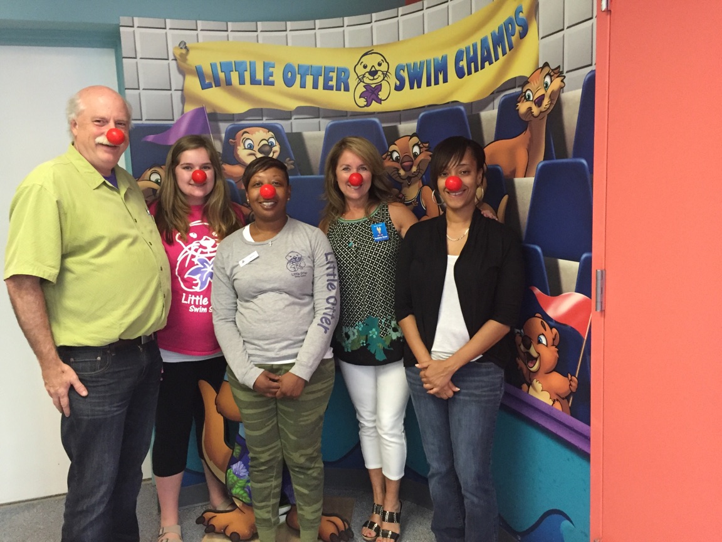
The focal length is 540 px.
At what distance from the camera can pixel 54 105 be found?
2656 millimetres

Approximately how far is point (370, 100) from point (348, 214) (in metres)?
0.68

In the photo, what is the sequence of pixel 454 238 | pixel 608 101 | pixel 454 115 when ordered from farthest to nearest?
pixel 454 115
pixel 454 238
pixel 608 101

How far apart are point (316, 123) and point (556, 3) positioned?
4.00ft

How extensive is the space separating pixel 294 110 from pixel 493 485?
6.19ft

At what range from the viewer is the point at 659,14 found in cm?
137

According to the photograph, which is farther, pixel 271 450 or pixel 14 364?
pixel 14 364

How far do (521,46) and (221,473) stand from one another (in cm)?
225

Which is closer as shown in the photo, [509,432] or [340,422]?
[509,432]

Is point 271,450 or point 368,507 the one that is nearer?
point 271,450

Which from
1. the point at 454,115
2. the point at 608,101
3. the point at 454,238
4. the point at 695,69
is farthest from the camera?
the point at 454,115

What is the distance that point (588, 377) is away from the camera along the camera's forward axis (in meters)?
1.75

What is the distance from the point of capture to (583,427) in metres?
1.77

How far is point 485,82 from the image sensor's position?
2182 millimetres

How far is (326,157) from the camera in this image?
2.49m

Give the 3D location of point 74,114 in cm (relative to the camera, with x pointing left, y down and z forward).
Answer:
(91, -50, 171)

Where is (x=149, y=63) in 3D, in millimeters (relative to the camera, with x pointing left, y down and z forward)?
(994, -974, 2520)

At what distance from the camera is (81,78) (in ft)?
8.81

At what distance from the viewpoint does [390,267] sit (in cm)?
213

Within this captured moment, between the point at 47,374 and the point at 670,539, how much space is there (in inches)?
71.6

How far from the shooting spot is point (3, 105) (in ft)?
8.50

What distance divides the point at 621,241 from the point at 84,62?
260 cm

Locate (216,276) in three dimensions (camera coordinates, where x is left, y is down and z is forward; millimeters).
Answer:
(551, 20, 2043)
